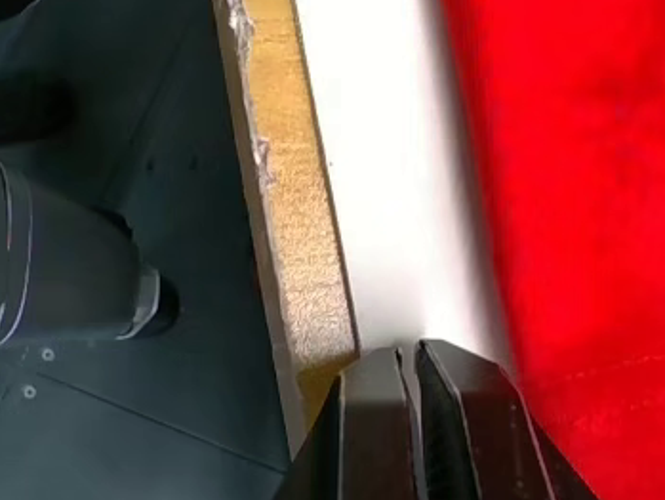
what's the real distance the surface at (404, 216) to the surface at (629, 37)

45 millimetres

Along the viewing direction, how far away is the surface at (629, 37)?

114 millimetres

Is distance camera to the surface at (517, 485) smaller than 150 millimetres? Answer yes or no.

yes

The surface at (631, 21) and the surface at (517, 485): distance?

81 millimetres

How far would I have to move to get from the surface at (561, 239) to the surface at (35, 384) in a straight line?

765 millimetres

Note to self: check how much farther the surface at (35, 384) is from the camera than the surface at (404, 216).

668 millimetres

